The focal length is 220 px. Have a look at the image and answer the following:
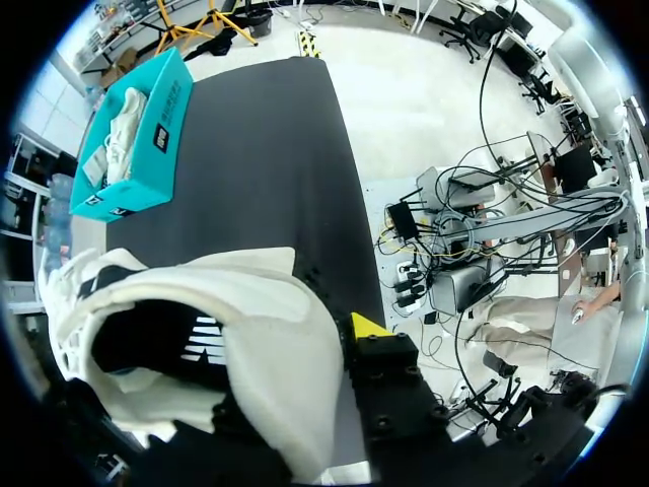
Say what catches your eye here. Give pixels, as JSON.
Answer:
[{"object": "shoe", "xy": [273, 336]}]

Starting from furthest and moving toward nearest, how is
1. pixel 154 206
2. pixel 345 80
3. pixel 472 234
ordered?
pixel 345 80 → pixel 472 234 → pixel 154 206

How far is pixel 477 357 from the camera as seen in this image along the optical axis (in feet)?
3.92

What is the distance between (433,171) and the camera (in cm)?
94.6

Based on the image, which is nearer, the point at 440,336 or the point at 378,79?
the point at 440,336

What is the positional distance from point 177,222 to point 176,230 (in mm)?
18

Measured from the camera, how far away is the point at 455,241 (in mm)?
1054

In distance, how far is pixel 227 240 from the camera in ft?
1.26

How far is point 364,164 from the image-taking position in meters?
1.25

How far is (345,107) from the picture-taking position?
51.03 inches

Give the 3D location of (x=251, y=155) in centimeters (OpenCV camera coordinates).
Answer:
(-17.0, -17.2, 40.9)

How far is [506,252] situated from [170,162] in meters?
2.09

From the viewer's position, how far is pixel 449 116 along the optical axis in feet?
4.64

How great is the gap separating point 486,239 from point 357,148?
0.92 meters

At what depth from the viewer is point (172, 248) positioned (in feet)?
1.21

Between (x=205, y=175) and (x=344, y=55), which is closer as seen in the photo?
(x=205, y=175)

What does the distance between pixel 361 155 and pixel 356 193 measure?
0.94m

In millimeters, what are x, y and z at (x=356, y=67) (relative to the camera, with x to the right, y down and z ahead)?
(205, -1417, 1369)
